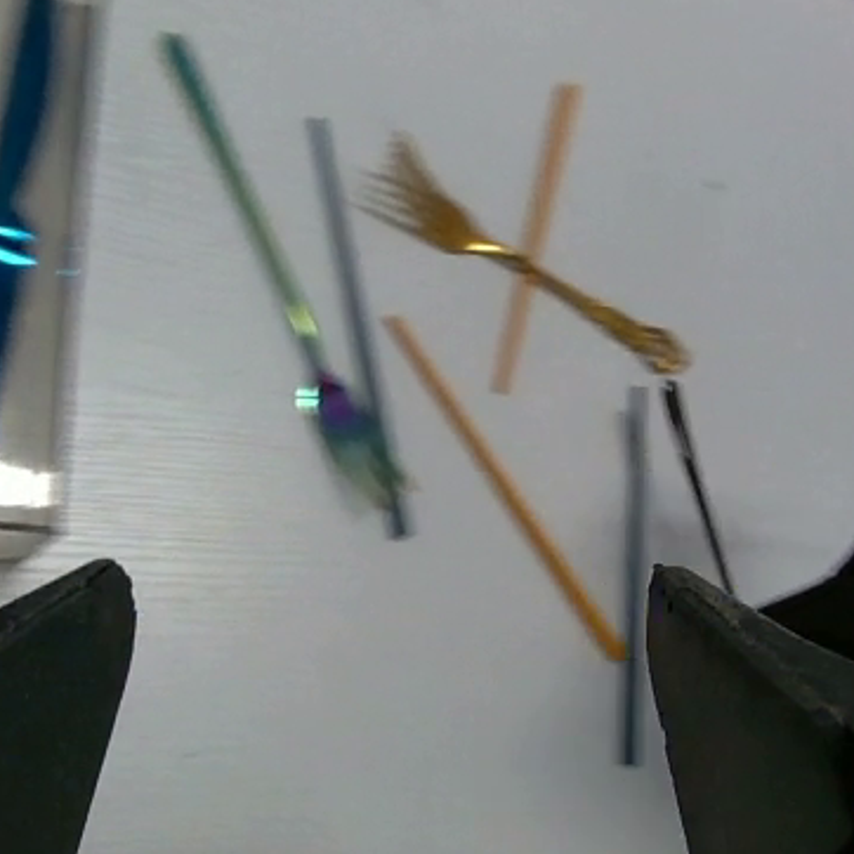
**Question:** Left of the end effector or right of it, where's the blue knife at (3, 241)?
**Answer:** left

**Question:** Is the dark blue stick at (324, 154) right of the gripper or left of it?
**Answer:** left

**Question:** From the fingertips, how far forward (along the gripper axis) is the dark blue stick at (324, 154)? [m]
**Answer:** 0.286 m

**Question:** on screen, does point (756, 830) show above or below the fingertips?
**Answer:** below

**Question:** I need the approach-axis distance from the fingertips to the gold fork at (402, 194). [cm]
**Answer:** 28.8 cm

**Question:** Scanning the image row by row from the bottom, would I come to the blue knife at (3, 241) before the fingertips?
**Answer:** no

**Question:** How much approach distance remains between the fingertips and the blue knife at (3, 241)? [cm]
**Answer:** 18.8 cm

